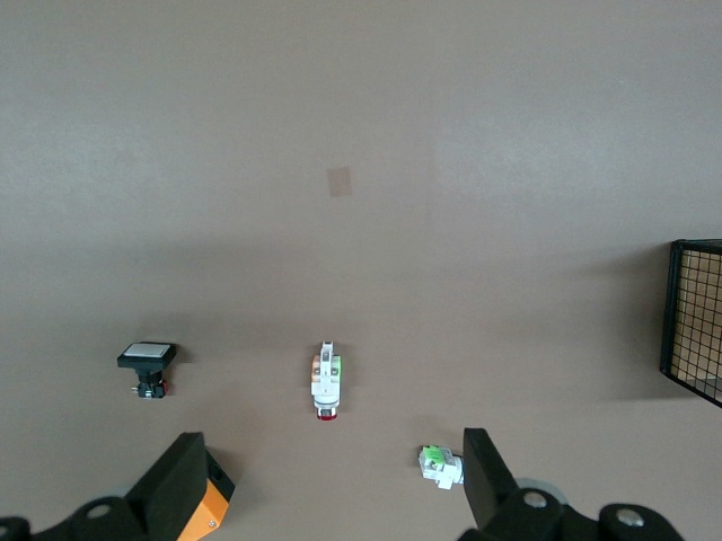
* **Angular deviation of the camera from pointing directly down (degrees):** 10
